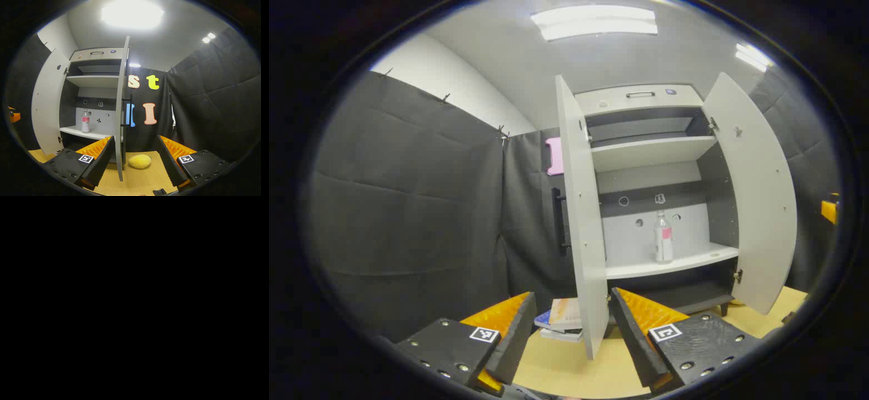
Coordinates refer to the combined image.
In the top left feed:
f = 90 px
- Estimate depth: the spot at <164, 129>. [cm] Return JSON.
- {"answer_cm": 98.5}
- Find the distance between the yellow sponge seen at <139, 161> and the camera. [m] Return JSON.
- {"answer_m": 0.490}
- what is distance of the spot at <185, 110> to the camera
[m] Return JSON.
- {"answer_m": 0.790}
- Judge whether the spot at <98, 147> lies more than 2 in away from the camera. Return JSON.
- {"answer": true}
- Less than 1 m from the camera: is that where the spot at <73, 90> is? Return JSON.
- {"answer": true}
